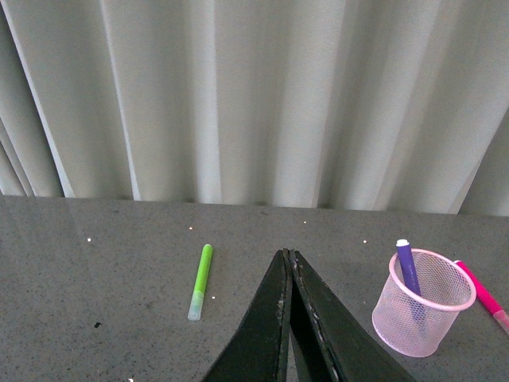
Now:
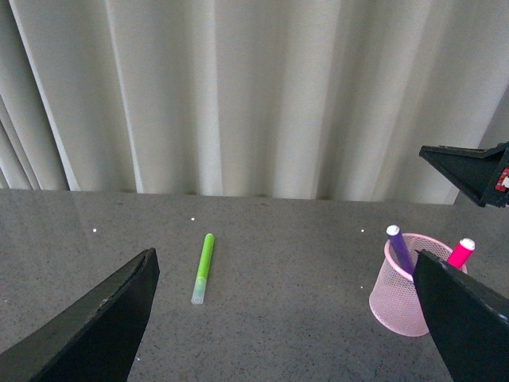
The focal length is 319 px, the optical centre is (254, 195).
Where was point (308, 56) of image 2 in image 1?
[310, 62]
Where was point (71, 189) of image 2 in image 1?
[66, 196]
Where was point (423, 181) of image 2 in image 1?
[426, 189]
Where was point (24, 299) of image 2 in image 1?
[13, 314]
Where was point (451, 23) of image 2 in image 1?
[458, 29]
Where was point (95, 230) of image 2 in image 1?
[89, 239]
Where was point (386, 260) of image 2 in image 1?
[391, 276]
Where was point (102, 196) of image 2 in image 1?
[98, 203]
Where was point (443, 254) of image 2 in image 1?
[450, 271]
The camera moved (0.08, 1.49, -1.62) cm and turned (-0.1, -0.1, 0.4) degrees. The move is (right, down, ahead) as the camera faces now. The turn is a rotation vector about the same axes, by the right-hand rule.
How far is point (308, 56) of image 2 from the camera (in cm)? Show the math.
Same point in image 1: (310, 62)
Lens distortion: small
Without the rotation = (310, 62) rotated by (0.1, 0.1, -0.4) degrees = (310, 61)
Disparity in y = 61 - 56 = 5 px, too small to triangulate
Depth by eye: about 50.1 cm
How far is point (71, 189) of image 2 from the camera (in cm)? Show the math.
Same point in image 1: (66, 196)
Lens distortion: small
Without the rotation = (66, 196) rotated by (0.1, 0.1, -0.4) degrees = (67, 197)
Disparity in y = 197 - 189 = 8 px, too small to triangulate
Depth by eye: about 64.8 cm
